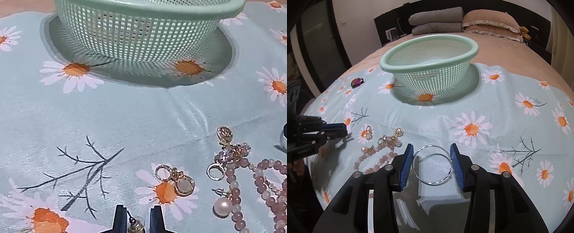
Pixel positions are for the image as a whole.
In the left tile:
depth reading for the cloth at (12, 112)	174 millimeters.
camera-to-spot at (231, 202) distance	155 millimeters.
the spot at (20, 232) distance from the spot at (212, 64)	227 millimeters.
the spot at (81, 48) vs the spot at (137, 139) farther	The spot at (81, 48).
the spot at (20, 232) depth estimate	121 millimeters.
